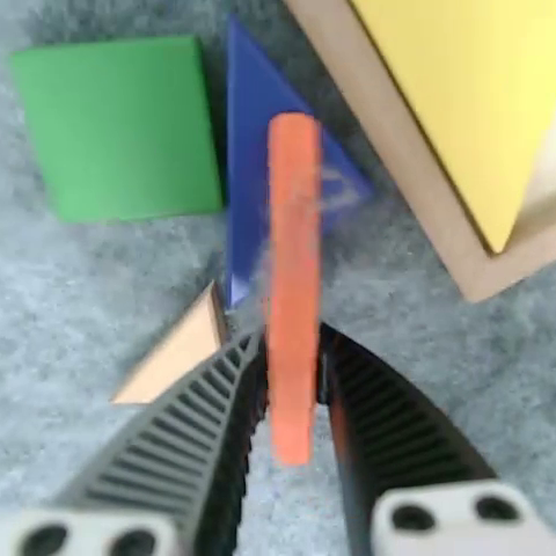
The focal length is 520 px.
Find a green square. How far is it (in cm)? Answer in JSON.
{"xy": [118, 112], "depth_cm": 10.5}
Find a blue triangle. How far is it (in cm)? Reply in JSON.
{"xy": [260, 93], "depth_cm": 10.6}
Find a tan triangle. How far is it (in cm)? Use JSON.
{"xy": [196, 338], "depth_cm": 13.3}
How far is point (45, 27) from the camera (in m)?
0.11
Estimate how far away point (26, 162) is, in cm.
12.0
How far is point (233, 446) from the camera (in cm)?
9.7
